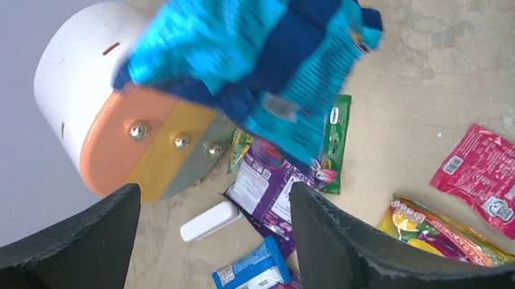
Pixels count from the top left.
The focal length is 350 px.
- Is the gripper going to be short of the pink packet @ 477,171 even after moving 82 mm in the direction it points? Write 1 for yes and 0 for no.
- 1
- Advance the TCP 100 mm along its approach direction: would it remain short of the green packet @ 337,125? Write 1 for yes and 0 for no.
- 1
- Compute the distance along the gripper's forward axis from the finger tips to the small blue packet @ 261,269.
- About 98 mm.
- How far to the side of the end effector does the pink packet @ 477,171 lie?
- 285 mm right.
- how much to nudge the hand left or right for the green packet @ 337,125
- 155 mm right.
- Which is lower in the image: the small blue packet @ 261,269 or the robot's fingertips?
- The small blue packet @ 261,269.
